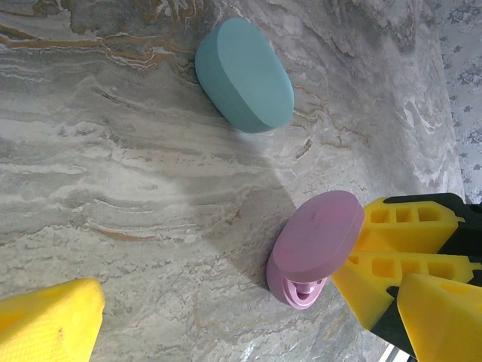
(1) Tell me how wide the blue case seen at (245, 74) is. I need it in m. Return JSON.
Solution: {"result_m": 0.043}
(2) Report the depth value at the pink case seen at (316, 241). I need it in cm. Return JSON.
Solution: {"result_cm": 14.4}
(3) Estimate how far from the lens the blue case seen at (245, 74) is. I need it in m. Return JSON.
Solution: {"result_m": 0.141}
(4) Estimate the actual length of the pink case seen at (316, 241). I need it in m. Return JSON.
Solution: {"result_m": 0.071}
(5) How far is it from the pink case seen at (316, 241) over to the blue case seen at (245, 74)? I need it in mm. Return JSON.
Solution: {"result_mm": 88}
